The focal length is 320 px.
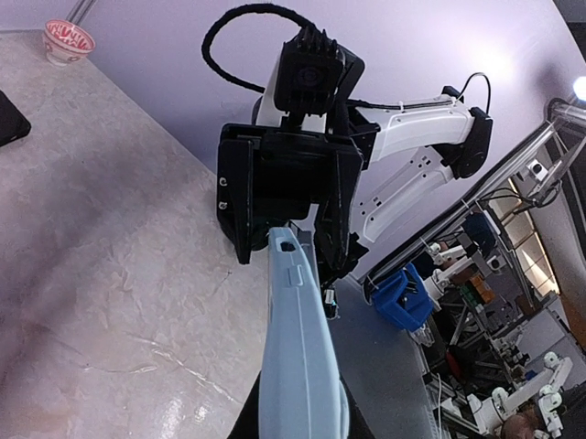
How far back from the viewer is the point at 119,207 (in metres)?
0.375

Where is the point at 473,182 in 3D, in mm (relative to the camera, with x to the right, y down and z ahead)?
(459, -96, 735)

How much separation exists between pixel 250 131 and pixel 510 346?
379.4 cm

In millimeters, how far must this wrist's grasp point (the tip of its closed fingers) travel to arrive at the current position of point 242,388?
283

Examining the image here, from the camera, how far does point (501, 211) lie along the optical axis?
27.71 inches

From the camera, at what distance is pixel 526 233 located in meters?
4.233

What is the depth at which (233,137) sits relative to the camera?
0.732ft

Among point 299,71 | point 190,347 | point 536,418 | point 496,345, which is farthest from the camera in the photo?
point 496,345

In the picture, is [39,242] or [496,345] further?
[496,345]

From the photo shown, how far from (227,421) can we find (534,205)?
72.4 centimetres

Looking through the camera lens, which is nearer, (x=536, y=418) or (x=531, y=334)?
(x=536, y=418)

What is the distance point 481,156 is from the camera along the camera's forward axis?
1.469 ft

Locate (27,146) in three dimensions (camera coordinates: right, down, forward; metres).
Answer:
(-0.327, -0.090, 0.296)

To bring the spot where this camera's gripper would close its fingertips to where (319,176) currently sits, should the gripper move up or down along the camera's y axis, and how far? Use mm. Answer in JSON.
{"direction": "up", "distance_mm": 83}

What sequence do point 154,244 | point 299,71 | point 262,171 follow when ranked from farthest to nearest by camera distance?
point 154,244 > point 262,171 > point 299,71

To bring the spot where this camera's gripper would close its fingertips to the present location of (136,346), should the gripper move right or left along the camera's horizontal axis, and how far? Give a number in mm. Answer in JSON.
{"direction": "left", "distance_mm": 152}

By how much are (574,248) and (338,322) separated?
16.493 ft

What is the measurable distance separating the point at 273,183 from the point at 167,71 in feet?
1.849

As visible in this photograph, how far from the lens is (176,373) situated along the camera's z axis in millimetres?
283

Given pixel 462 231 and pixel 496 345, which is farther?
pixel 496 345

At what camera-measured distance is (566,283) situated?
3.534 metres

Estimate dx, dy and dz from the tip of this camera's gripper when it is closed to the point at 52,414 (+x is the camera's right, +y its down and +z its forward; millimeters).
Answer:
(-181, 95, 68)

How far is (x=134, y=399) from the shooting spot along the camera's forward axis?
0.228 m

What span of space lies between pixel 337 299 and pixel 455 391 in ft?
1.737

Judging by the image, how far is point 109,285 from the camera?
29.0 centimetres

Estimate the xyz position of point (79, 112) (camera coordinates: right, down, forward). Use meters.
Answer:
(-0.344, -0.173, 0.420)

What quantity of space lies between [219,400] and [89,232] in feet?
0.754
